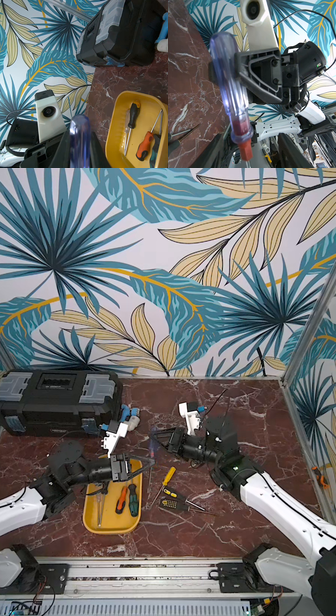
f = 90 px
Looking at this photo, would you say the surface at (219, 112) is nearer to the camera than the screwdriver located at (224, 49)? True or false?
false
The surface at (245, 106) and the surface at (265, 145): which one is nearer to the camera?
surface at (245, 106)
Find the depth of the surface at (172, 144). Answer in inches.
9.1
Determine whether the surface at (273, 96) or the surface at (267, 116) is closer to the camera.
surface at (273, 96)
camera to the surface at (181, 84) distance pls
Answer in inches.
13.2
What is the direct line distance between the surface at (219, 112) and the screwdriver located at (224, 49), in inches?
18.4
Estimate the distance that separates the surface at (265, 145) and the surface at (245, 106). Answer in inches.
34.7
